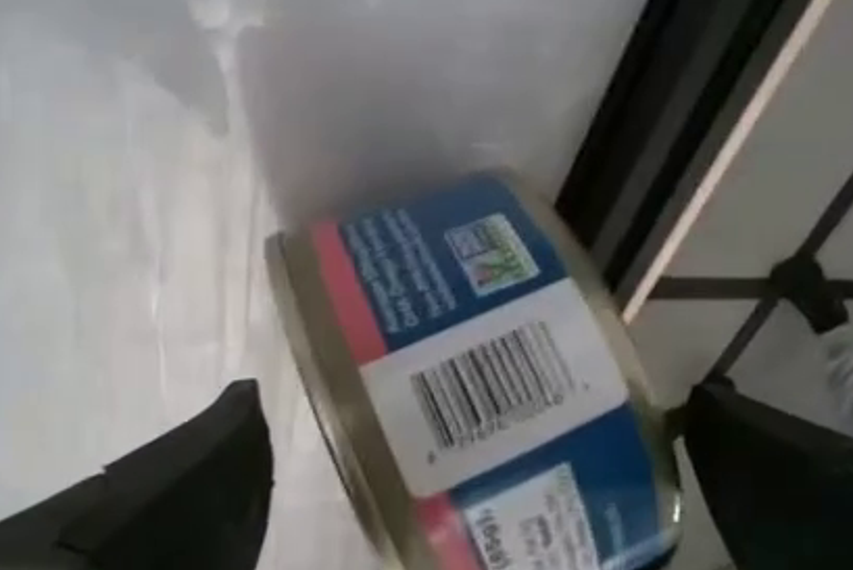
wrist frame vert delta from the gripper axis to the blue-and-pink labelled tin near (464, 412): 0.7 centimeters up
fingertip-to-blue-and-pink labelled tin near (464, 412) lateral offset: 0.6 centimeters to the left
